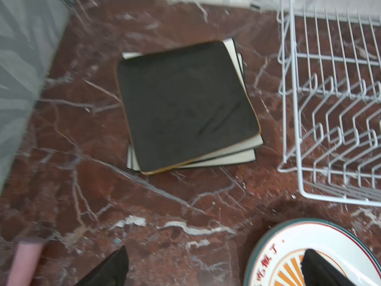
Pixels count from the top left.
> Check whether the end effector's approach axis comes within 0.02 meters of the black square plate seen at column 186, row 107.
no
